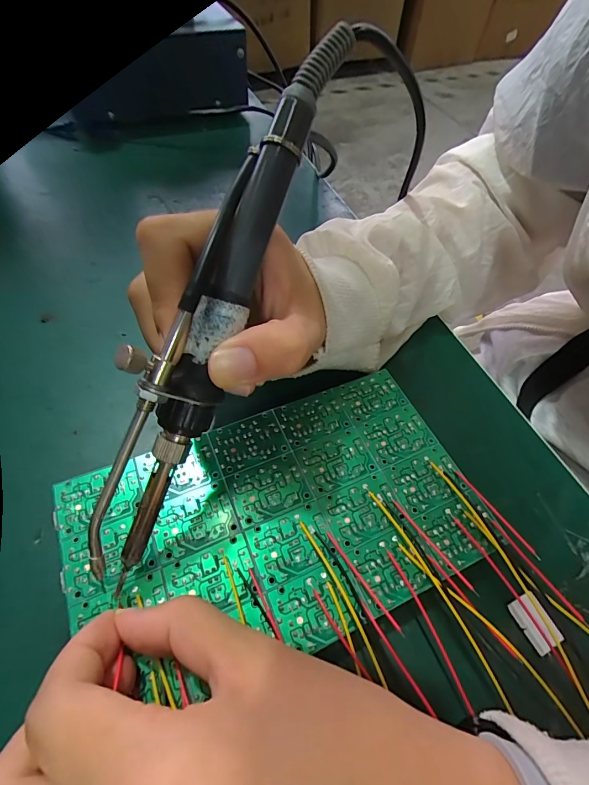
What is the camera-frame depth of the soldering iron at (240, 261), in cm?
12.2
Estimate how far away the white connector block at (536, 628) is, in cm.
15.7
